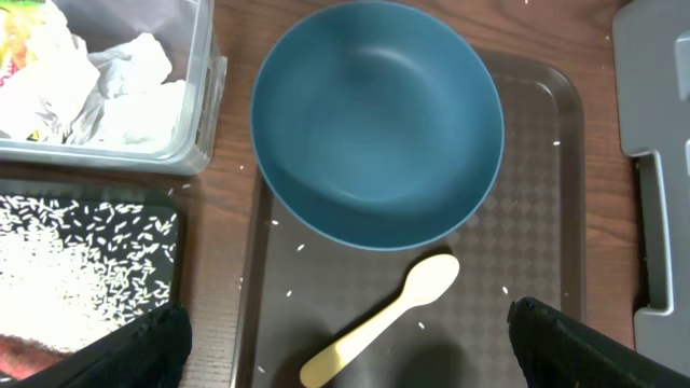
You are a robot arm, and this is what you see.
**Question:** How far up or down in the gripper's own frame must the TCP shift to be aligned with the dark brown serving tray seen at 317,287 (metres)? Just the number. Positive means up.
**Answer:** -0.127

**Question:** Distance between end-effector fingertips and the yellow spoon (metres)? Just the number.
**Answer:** 0.224

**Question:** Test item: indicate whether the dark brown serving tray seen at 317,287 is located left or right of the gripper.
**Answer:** left

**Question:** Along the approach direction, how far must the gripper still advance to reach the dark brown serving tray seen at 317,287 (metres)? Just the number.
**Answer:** 0.159

